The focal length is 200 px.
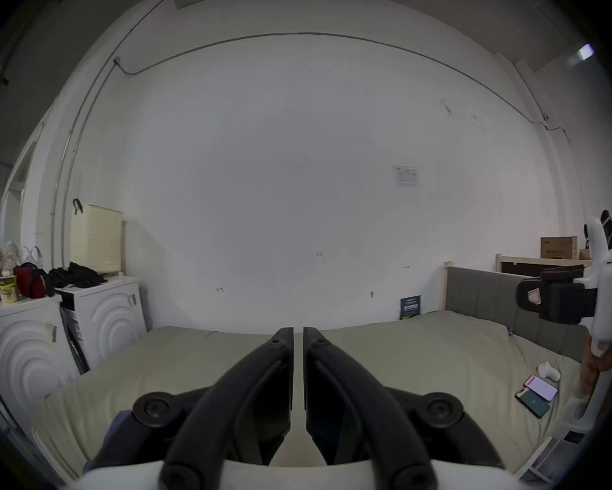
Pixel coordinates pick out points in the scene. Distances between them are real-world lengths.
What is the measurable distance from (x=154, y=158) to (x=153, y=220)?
1.677ft

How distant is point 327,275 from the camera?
118.5 centimetres

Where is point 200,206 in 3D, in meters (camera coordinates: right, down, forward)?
(-0.688, -0.255, 1.142)

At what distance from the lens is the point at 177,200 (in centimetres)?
113.1

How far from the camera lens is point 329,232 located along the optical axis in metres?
1.191

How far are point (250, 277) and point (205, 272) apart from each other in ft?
1.002

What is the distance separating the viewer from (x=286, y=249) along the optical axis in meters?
1.173

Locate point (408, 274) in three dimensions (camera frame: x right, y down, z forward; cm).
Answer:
(71.2, 20.3, 122.5)

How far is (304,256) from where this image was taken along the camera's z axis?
3.866 ft

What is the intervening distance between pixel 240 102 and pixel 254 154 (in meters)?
0.506

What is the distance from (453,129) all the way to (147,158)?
2.674 metres

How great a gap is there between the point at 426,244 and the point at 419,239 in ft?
0.245

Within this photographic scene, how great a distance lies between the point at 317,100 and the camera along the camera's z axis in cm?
120.2

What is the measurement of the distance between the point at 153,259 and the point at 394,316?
175.0 centimetres

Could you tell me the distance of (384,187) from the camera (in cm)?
122.2

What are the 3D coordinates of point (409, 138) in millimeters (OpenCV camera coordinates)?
(816, -822, 1241)

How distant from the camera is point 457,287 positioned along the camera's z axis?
103.5 cm

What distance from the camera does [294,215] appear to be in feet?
3.871
